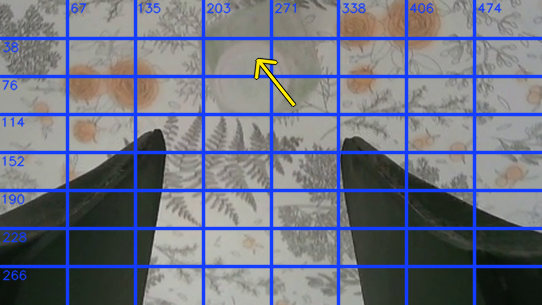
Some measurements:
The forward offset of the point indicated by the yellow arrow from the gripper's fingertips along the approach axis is five centimetres.
